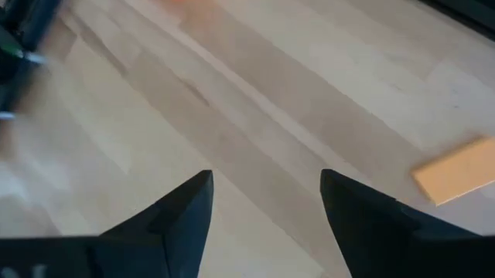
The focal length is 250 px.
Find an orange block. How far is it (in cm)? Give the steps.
Location: (459, 172)
Endpoints: (451, 153), (469, 190)
Apparent size = √((469 − 451)² + (190 − 153)²) = 41 px
Real size ≈ 3.3 cm
Depth = focal length × real size ÷ apparent size = 250 × 3.3 ÷ 41 = 20.1 cm
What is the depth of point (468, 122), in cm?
20.5
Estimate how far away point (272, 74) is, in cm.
26.3
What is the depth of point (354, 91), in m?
0.236
